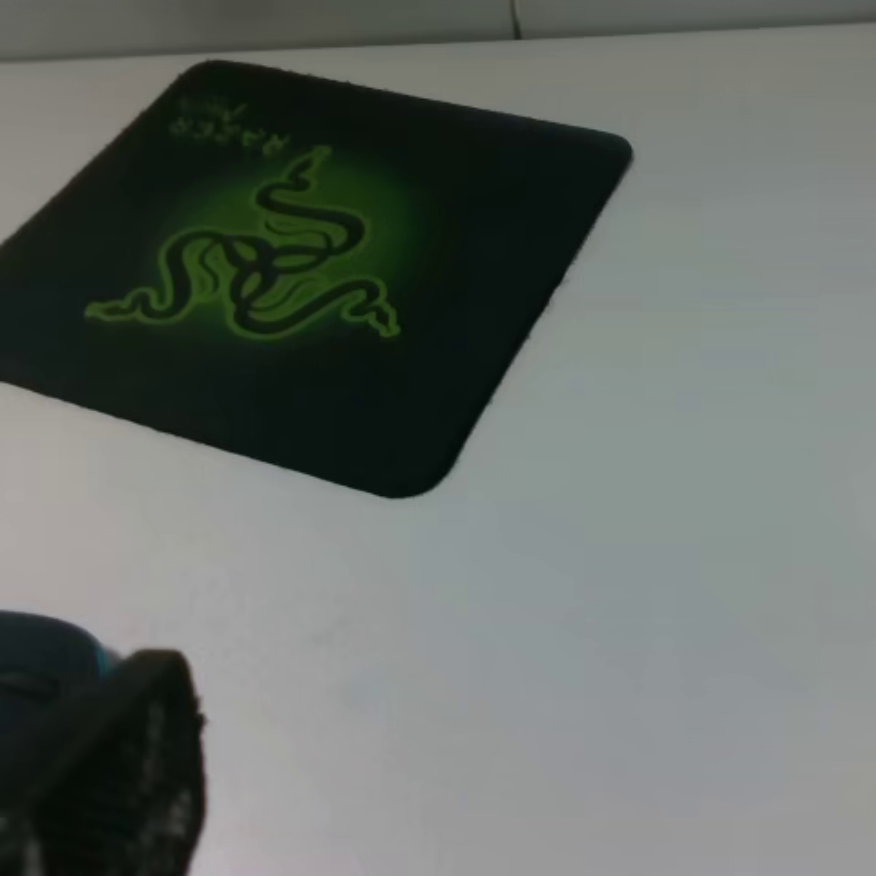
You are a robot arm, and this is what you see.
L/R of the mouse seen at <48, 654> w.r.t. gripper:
left
